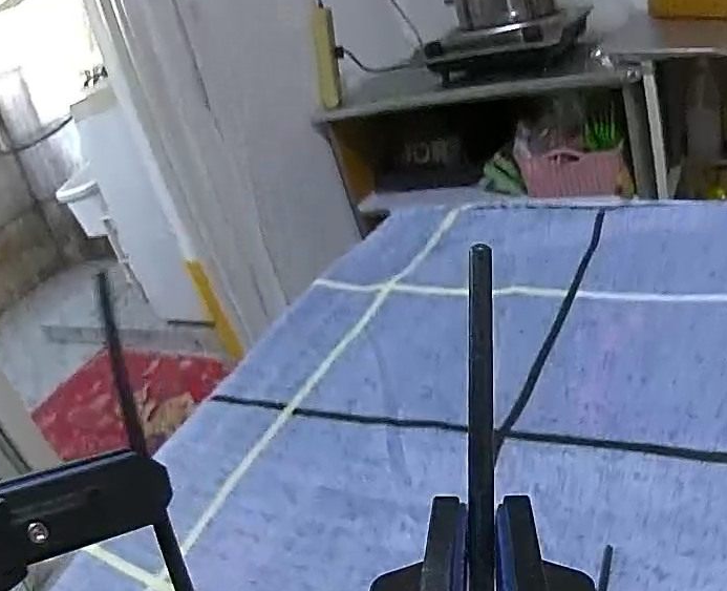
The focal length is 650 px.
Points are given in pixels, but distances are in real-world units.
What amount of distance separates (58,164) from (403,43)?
2.442 meters

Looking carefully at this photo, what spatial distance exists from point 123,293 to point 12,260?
136.6 cm

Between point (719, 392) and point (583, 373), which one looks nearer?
point (719, 392)

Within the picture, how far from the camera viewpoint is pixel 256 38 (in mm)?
1300

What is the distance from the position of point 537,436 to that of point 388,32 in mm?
1512

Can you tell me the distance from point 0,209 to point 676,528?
3985 mm

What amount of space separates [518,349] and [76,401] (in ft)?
6.726

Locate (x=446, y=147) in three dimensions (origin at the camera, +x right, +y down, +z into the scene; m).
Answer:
(0.186, -0.347, 1.480)

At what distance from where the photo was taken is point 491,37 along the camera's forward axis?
123.2 centimetres

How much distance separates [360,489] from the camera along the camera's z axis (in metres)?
0.360

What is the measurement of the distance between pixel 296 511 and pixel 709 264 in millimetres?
342

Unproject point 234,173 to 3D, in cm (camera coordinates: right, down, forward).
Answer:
(-27.3, -25.4, 131.8)

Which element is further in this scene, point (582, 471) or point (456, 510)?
point (582, 471)

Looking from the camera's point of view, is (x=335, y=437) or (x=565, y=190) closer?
(x=335, y=437)

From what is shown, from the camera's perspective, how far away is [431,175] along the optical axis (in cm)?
150.2

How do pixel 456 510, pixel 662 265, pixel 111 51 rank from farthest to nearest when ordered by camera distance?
1. pixel 111 51
2. pixel 662 265
3. pixel 456 510

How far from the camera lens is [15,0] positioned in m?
2.631

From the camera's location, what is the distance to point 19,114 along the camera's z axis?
10.430 feet

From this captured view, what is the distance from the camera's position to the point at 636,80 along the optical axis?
1.065 m

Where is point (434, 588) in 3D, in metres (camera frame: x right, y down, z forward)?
(0.009, 0.042, 0.086)

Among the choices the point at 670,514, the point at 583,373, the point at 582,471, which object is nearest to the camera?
the point at 670,514

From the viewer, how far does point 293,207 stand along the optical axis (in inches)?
57.02

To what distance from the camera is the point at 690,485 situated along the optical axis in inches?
10.98
